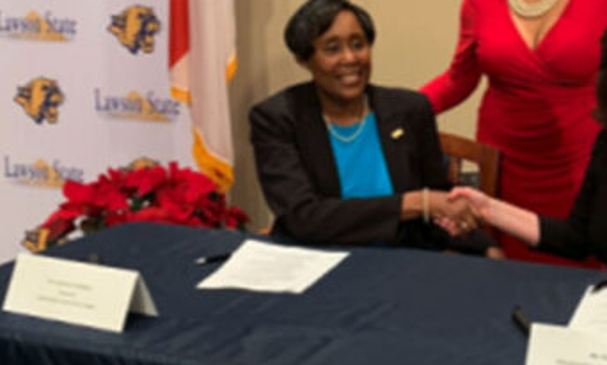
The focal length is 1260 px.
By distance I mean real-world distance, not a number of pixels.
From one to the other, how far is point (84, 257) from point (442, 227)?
71 centimetres

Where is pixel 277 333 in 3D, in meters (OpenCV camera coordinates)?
(-0.04, 0.23, 1.92)

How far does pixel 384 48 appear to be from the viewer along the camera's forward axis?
421cm

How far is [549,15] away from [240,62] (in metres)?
1.65

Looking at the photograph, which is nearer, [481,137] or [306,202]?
[306,202]

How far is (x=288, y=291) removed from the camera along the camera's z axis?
83.8 inches

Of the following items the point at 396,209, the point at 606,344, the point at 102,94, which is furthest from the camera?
the point at 102,94

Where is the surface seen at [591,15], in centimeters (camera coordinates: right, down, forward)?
(65, -38, 281)

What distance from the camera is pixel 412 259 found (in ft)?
7.51

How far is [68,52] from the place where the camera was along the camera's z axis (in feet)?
14.6

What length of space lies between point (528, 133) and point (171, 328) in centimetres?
126

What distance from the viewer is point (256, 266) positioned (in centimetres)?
227

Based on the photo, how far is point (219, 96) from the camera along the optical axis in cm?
401

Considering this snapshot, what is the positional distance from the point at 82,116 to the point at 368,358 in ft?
9.35

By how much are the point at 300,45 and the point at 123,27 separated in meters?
1.87

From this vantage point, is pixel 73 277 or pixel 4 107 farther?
pixel 4 107

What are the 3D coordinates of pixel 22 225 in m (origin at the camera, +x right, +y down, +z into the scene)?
(-1.01, 0.15, 4.67)

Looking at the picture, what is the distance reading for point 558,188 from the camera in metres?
2.97

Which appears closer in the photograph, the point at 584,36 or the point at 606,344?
the point at 606,344

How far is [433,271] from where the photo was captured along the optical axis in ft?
7.20

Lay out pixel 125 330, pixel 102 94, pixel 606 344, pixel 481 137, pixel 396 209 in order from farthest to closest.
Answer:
pixel 102 94, pixel 481 137, pixel 396 209, pixel 125 330, pixel 606 344

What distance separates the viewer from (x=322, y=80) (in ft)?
8.60

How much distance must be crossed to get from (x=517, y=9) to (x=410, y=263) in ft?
2.90
